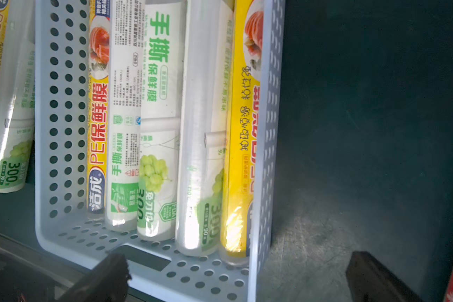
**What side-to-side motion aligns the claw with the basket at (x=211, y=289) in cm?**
1.7 centimeters to the left, approximately.

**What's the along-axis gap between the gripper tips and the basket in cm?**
5.8 centimeters.

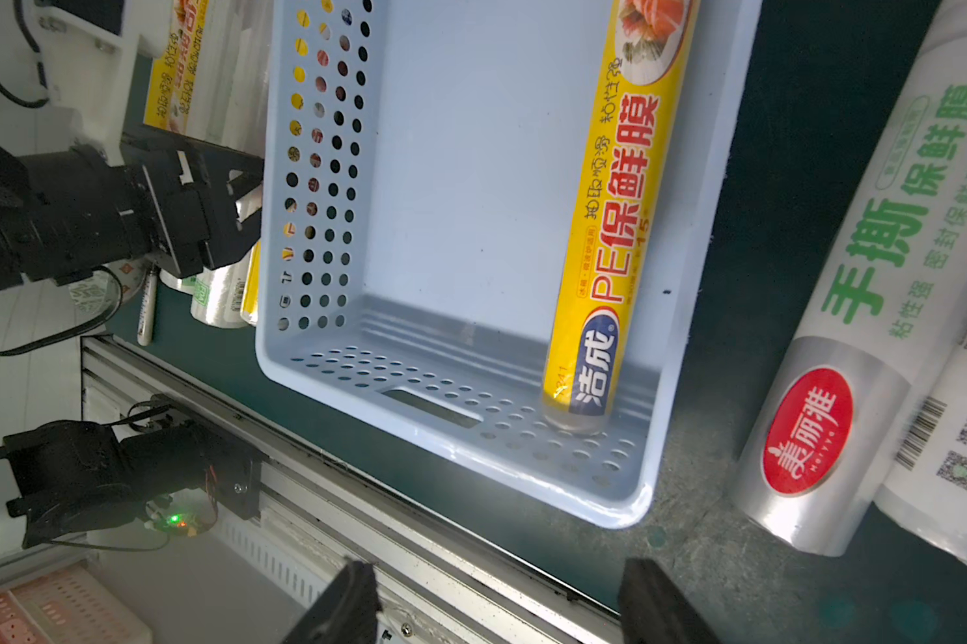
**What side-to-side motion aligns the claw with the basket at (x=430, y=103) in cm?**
3.9 centimeters to the left, approximately.

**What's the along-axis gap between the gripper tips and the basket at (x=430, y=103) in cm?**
27.5 centimeters.

